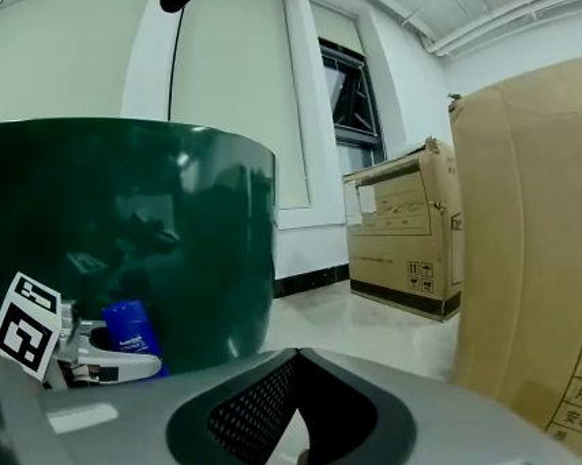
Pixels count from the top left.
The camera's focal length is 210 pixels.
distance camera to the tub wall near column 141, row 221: 10.6 inches
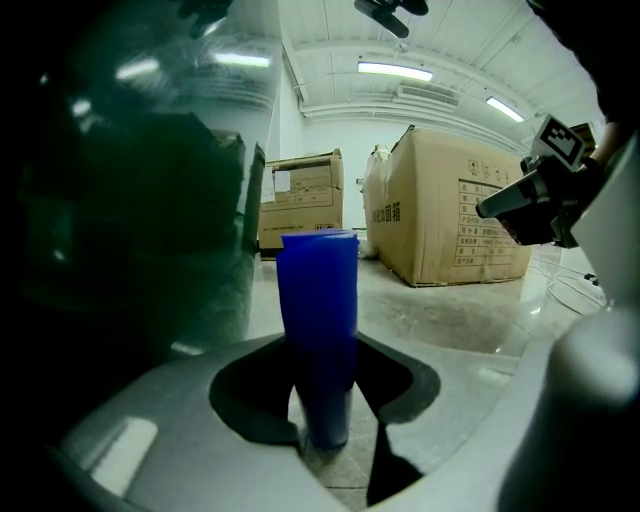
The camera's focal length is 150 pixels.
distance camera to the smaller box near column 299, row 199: 26.9 inches
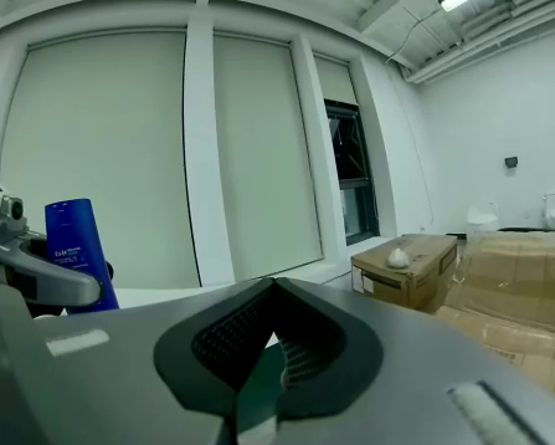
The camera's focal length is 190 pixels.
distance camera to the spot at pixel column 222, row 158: 48.0 inches
